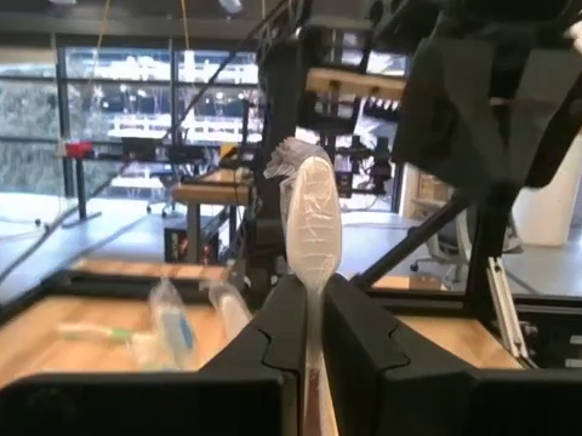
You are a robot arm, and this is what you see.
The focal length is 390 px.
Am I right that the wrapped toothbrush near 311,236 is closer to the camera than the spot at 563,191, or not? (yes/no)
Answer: Yes.
